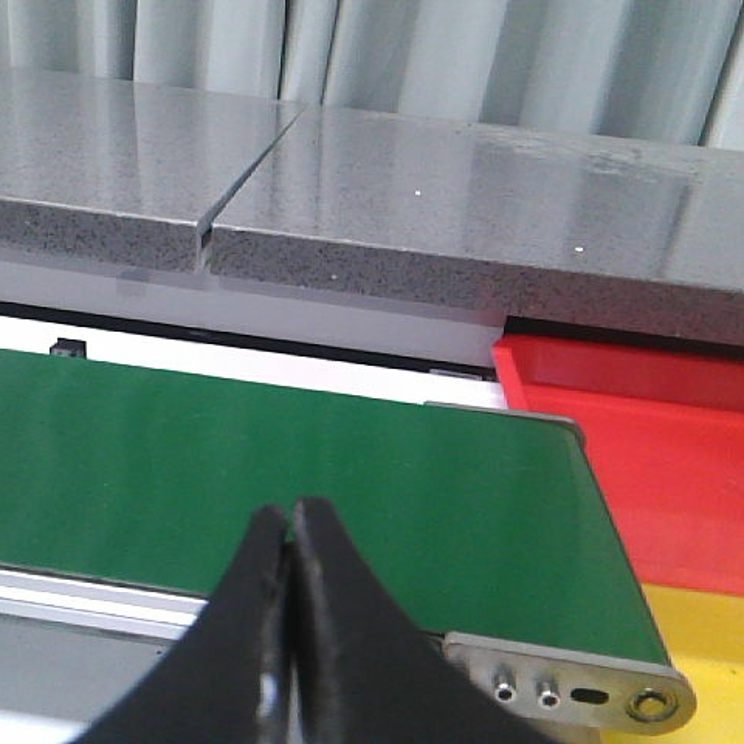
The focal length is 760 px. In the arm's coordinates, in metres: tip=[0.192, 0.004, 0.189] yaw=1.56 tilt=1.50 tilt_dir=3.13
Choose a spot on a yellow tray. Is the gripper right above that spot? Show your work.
Yellow tray: at (724, 650)
Spot straight below the gripper: below the picture
Error right in the picture ≈ 0.199 m
Error up in the picture ≈ 0.162 m
Picture right, in the arm's axes = (cos(yaw), sin(yaw)) = (cos(1.56), sin(1.56)) = (0.011, 1.000)
Picture up, in the arm's axes = (-sin(yaw), cos(yaw)) = (-1.000, 0.011)
Move = error right × picture right + error up × picture up = 0.199 × (0.011, 1.000) + 0.162 × (-1.000, 0.011) = (-0.160, 0.201) m
Goal = tip + move = (0.192, 0.004) + (-0.160, 0.201) = (0.032, 0.205) m
Length of the move = √((-0.160)² + 0.201²) = 0.257 m
Lined up (within 0.02 m)? 0.257 ≥ 0.02, so no
